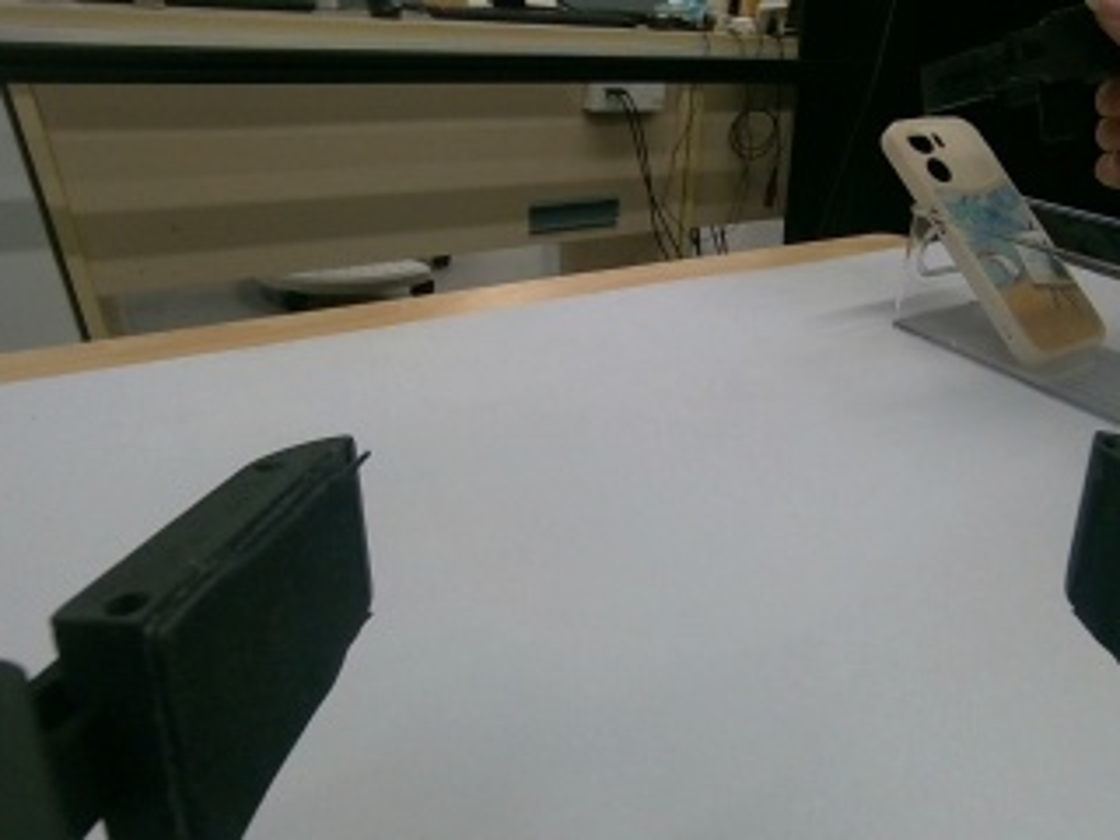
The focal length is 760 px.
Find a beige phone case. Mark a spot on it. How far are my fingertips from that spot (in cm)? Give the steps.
Where the fingertips would meet: at (700, 470), depth ≈ 11.4 cm
Beige phone case: at (995, 239), depth ≈ 43.7 cm
Forward = object depth − fingertip depth = 43.7 − 11.4 = 32.3 cm
Right of the fingertips ≈ 19.8 cm
Down from the fingertips ≈ -11.2 cm
Total distance = √(forward² + right² + down²) = √(32.3² + 19.8² + (-11.2)²) = 39.5 cm
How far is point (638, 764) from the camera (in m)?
0.190
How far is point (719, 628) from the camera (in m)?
0.234
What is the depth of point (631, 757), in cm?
19.2
